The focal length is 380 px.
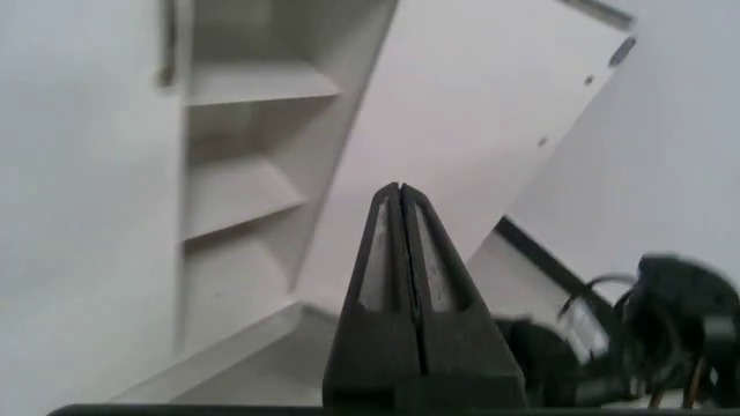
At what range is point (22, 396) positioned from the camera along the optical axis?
29.7cm
